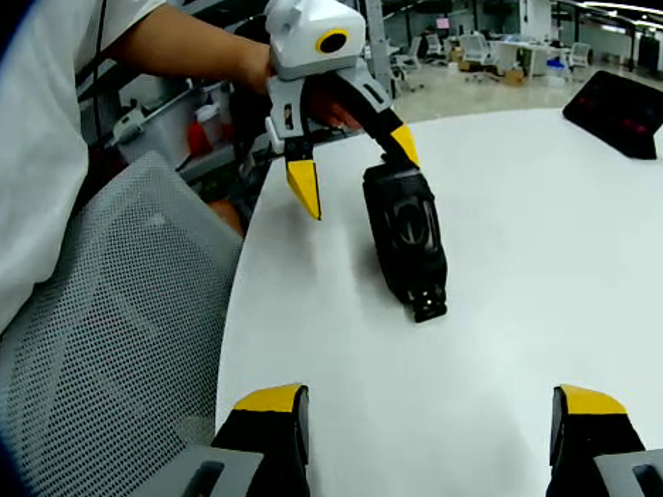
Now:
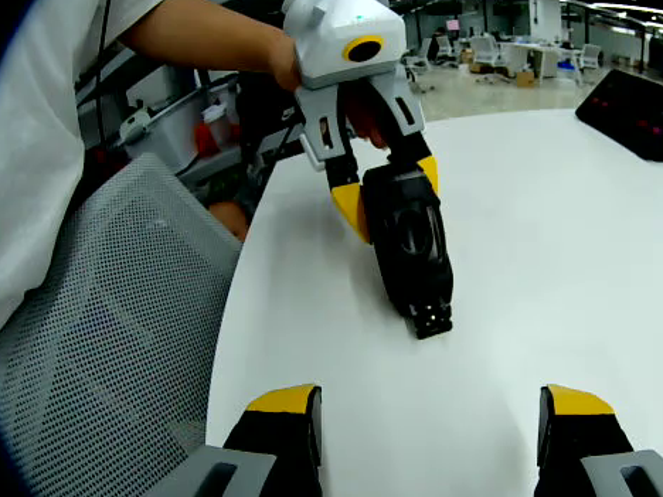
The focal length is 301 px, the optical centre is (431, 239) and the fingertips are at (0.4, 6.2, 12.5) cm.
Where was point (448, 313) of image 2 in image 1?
[443, 297]
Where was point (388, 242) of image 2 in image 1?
[387, 232]
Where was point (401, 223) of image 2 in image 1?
[400, 215]
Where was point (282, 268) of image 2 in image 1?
[285, 262]
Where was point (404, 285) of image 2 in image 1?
[404, 272]
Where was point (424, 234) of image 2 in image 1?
[421, 225]
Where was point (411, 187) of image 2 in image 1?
[409, 184]
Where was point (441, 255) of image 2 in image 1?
[436, 245]
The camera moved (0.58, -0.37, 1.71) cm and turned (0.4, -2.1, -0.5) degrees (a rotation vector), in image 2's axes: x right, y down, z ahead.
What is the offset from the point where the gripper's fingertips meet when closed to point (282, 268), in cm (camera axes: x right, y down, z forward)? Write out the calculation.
Match in image 1: (285, 262)
Lens distortion: large, but it mostly cancels out here
Without the rotation = (285, 262) rotated by (-0.4, 2.1, 0.5) degrees = (298, 263)
Shift in x = 298 - 282 = 16 px
Pixels from centre = 298 - 431 = -133 px
Depth = (focal length × move right - pixels from centre × move ahead) / shift = (301 × 0.58 - (-133) × 1.71) / 16 = (174.58 - (-227.43)) / 16 = 402.01 / 16 = 25.1 cm
Right of the camera ≈ -13.6 cm
Down from the camera ≈ 2.7 cm
From the fingertips = (right, down, depth) - fingertips = (-13.6, 2.7, 25.1) - (0.4, 6.2, 12.5) = (-14.0, -3.5, 12.6) cm
Is that point where the fingertips would close? no
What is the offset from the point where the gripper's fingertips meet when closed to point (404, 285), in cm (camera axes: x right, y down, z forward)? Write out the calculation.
Match in image 1: (404, 272)
Lens distortion: small
Without the rotation = (404, 272) rotated by (-0.4, 2.1, 0.5) degrees = (415, 274)
Shift in x = 415 - 404 = 11 px
Pixels from centre = 415 - 431 = -16 px
Depth = (focal length × move right - pixels from centre × move ahead) / shift = (301 × 0.58 - (-16) × 1.71) / 11 = (174.58 - (-27.36)) / 11 = 201.94 / 11 = 18.4 cm
Right of the camera = (x - centre x) × depth / focal length = (404 - 431) × 18.4 / 301 = -1.7 cm
Down from the camera = (y - centre y) × depth / focal length = (285 - 239) × 18.4 / 301 = 2.8 cm
From the fingertips = (right, down, depth) - fingertips = (-1.7, 2.8, 18.4) - (0.4, 6.2, 12.5) = (-2.1, -3.4, 5.9) cm
Is that point where the fingertips would close? no
